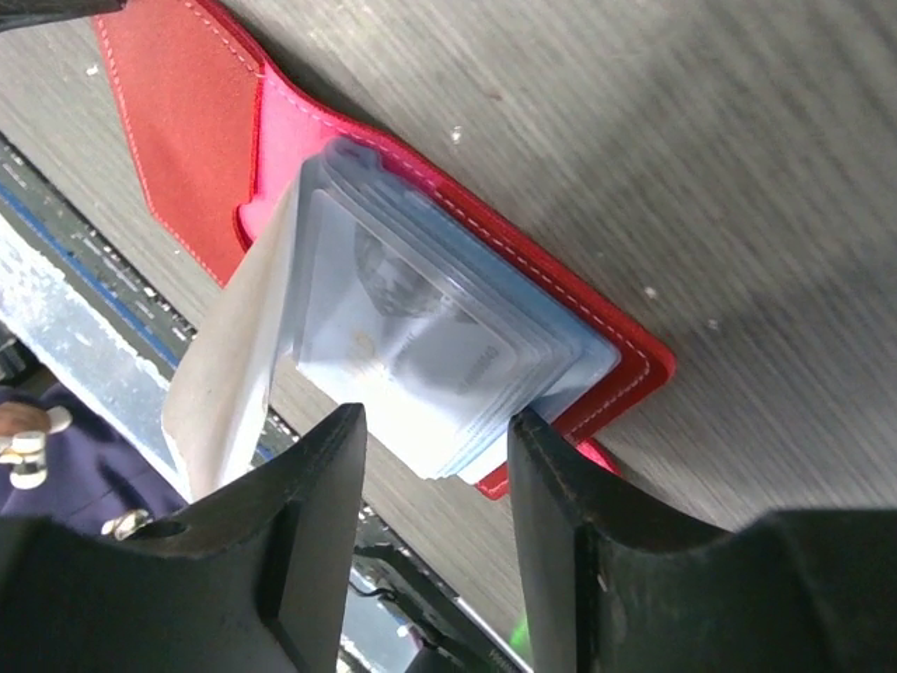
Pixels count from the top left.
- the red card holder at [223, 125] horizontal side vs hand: left
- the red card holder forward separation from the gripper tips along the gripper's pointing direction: 54mm
